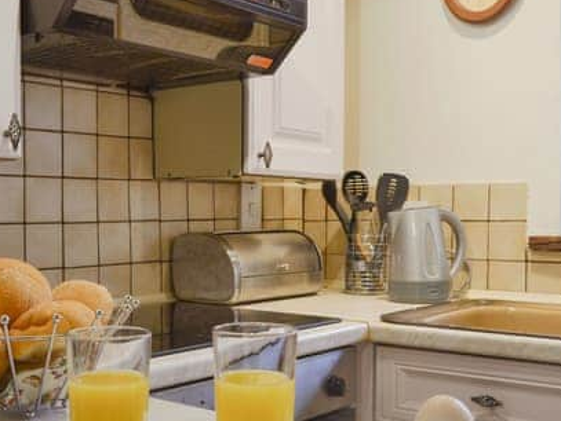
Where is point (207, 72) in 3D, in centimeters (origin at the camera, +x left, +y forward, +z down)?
(18, 192, -34)

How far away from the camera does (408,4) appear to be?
251cm

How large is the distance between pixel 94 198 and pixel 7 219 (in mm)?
256

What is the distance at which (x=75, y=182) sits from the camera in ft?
6.27

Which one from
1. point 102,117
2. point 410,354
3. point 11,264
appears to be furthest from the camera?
point 102,117

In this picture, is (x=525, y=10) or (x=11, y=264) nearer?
(x=11, y=264)

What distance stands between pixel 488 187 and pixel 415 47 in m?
0.51

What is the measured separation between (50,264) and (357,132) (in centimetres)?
119

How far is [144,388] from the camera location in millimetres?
672

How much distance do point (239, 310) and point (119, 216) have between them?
0.40 m

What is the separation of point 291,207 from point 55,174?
887 millimetres

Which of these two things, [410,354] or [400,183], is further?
[400,183]

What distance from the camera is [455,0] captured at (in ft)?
7.88

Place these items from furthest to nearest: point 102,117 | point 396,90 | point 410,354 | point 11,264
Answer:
point 396,90, point 102,117, point 410,354, point 11,264

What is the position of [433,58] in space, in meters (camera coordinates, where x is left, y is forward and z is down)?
(-0.47, 2.46, -0.47)

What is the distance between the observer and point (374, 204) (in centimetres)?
235

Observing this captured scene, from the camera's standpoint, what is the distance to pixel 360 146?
2.62 meters

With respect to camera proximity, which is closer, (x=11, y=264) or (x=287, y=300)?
(x=11, y=264)

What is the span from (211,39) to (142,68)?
24 cm

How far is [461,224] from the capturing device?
2106 mm

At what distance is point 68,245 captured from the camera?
1884mm

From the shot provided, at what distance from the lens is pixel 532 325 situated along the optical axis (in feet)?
6.54

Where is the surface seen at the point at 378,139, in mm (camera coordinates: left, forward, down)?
(-316, 2577, -229)
